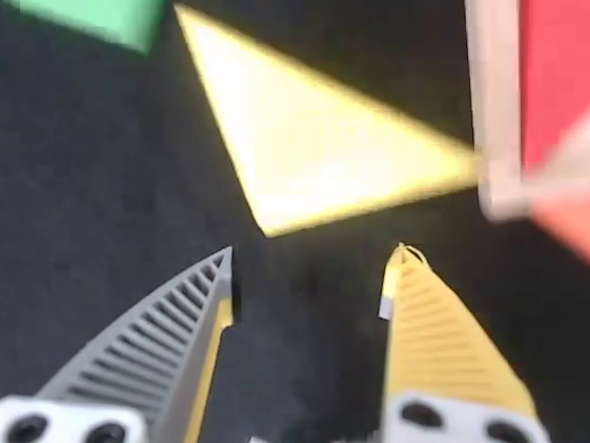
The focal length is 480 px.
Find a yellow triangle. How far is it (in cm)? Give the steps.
Pixel: (322, 153)
Edges: (260, 226), (332, 80)
Size in pixels = √((332 − 260)² + (226 − 80)²) = 163 px
Physical size ≈ 5.2 cm
Distance from the camera = focal length × physical size ÷ size in pixels = 480 × 5.2 ÷ 163 = 15.3 cm
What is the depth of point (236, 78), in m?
0.137
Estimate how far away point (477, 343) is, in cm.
9.1
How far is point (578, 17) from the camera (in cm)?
12.4
